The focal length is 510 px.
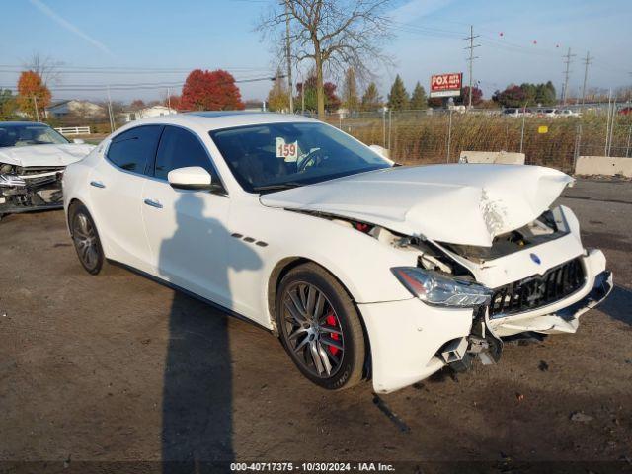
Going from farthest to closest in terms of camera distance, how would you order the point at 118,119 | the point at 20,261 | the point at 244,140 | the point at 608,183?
the point at 118,119 > the point at 608,183 > the point at 20,261 > the point at 244,140

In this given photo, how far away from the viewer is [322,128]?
185 inches

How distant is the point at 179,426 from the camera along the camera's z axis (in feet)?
9.39

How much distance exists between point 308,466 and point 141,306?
2.69 meters

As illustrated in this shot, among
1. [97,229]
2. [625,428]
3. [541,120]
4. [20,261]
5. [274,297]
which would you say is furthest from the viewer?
[541,120]

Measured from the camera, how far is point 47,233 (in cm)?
787

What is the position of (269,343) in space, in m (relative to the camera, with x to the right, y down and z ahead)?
(-0.35, 0.80, 3.81)

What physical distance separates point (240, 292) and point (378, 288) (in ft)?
3.96

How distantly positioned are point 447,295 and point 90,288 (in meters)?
3.95

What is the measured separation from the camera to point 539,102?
49.9 m

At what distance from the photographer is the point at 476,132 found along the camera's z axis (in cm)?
1659

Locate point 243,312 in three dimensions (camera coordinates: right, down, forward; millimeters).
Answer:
(-507, 528, 3555)

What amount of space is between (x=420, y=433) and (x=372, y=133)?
681 inches

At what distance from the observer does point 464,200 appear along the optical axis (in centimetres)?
293

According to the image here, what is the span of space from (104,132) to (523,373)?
152 ft

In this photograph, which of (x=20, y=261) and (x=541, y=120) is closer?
(x=20, y=261)

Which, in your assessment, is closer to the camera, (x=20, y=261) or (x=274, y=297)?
(x=274, y=297)

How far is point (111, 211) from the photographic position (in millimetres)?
4773

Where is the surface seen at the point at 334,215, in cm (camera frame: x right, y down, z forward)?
(11, -13, 301)

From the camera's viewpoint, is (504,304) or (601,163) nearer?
(504,304)

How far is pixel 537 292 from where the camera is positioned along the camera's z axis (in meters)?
2.99

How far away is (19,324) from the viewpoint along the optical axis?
4379 mm

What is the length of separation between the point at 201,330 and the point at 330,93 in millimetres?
39645
